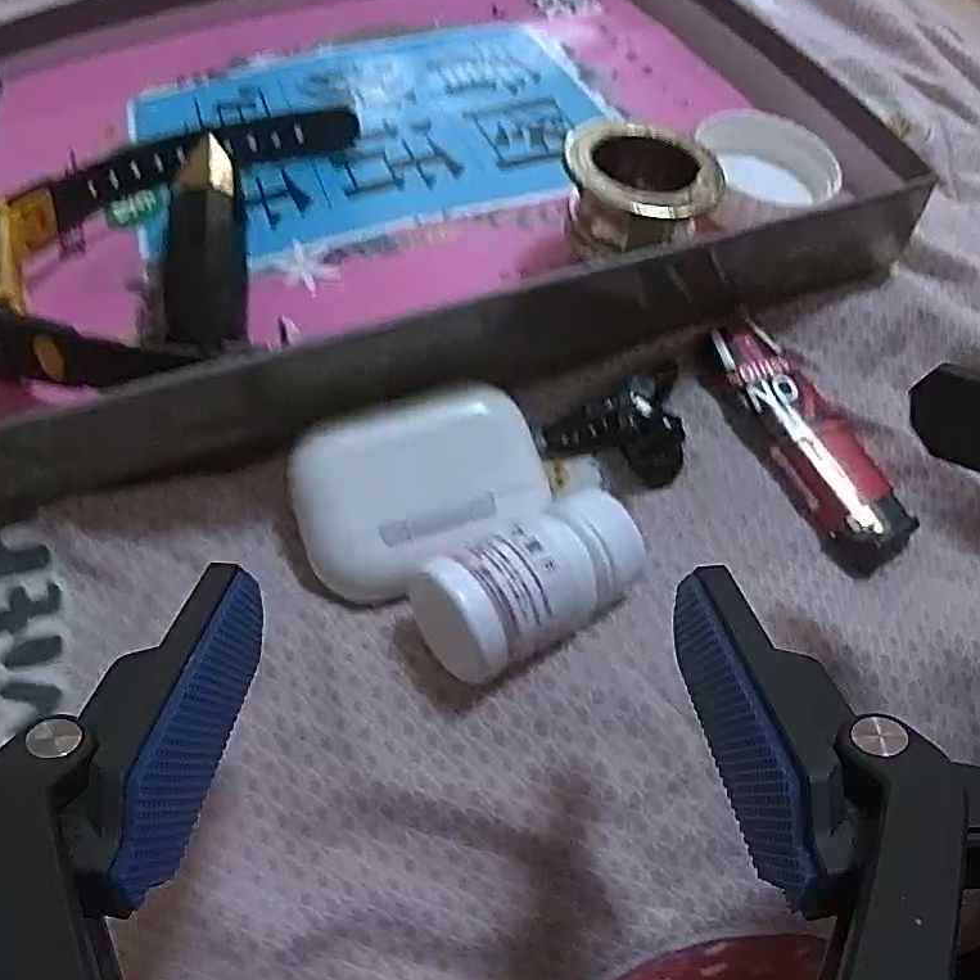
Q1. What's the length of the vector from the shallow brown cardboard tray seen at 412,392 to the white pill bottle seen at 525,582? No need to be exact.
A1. ~6 cm

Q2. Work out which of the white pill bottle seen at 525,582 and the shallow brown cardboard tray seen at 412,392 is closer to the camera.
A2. The white pill bottle

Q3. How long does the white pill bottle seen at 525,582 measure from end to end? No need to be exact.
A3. ~5 cm

